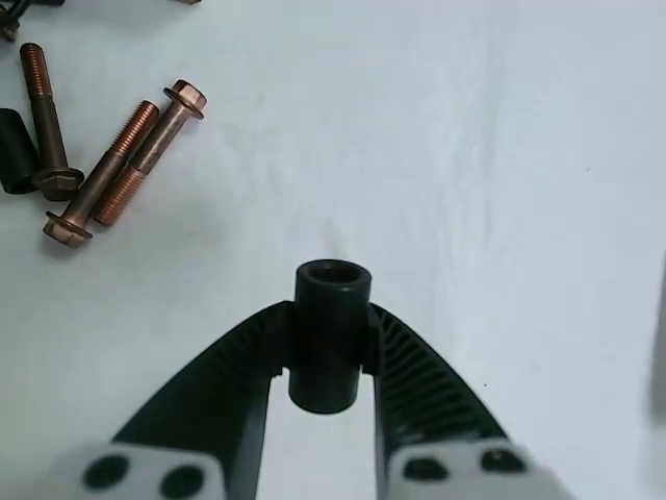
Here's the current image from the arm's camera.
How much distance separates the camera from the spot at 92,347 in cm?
21.1 cm

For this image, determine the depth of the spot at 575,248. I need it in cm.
23.3 cm

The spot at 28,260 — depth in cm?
21.2 cm

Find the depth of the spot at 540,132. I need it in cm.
23.6 cm

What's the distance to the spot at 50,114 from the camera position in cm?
21.1 cm

